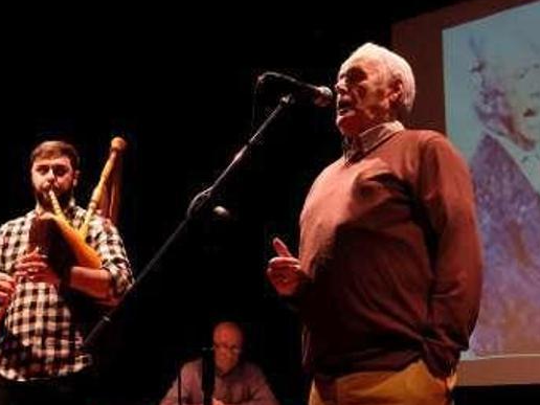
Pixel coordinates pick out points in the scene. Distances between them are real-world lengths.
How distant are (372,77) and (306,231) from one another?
0.38 m

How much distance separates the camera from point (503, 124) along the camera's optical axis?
4.17 m

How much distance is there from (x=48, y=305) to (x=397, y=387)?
1.31 metres

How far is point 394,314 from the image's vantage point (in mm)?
1908

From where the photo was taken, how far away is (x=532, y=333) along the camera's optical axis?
3938mm

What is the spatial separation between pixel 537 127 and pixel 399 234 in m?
2.29

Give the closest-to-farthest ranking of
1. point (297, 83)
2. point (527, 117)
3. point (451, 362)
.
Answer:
point (451, 362), point (297, 83), point (527, 117)

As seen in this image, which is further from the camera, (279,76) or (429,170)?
(279,76)

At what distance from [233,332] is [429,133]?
2.86 m

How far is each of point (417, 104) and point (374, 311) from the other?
2756 millimetres

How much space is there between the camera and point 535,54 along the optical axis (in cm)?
409

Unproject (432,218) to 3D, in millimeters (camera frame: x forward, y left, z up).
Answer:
(1964, -334, -32)

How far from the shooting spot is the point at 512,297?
4.03 metres

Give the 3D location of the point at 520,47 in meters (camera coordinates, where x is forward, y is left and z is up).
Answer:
(4.16, -1.10, 0.68)

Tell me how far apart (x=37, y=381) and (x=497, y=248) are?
2145 mm

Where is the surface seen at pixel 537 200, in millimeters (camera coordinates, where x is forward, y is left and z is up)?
(4016, -1127, 8)

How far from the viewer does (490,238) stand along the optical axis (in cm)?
415

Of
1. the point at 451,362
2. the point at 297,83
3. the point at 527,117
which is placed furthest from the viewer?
the point at 527,117

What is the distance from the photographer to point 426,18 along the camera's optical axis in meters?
4.53

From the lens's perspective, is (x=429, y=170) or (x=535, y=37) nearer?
(x=429, y=170)

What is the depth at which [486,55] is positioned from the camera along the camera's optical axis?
4280 millimetres

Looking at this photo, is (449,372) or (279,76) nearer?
(449,372)

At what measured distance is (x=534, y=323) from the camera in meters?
3.93
